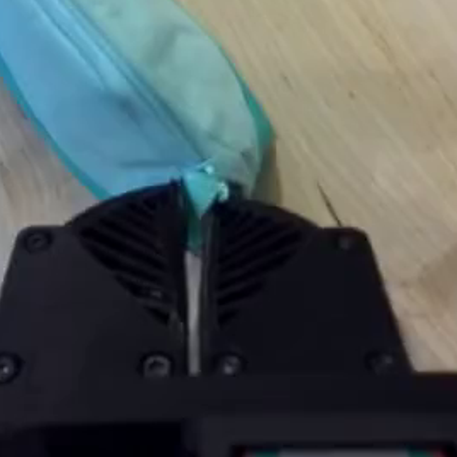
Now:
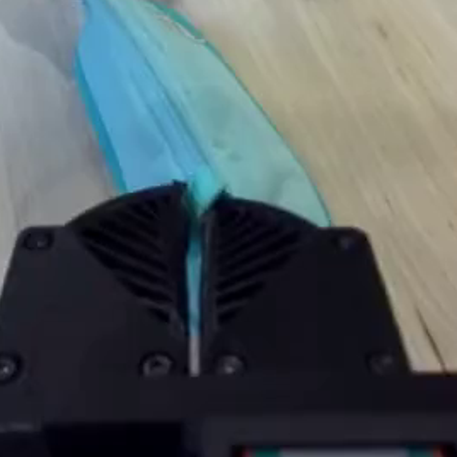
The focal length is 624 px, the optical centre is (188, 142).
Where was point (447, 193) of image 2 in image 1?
[347, 62]
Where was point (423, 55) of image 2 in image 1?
out of view
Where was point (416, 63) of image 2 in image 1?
out of view
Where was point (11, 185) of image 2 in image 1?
out of view
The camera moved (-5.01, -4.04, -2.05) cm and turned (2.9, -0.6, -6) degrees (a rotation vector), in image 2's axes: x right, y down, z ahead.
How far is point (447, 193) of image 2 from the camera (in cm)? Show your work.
Same point in image 1: (347, 62)
Lens distortion: small
With the camera's turn undone = (347, 62) rotated by (-2.9, 0.6, 6) degrees = (359, 111)
Disparity in x = 359 − 447 = -88 px
Pixels from centre = 359 − 188 = 171 px
Depth = (focal length × move right − pixels from centre × move ahead) ÷ disparity = (624 × (-5.01) − 171 × (-2.05)) ÷ (-88) = (-3126.24 − (-350.55)) ÷ (-88) = -2775.69 ÷ (-88) = 31.5 cm
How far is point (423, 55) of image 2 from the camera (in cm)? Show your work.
Same point in image 1: out of view, so can't triangulate
Estimated depth ≈ 35.1 cm
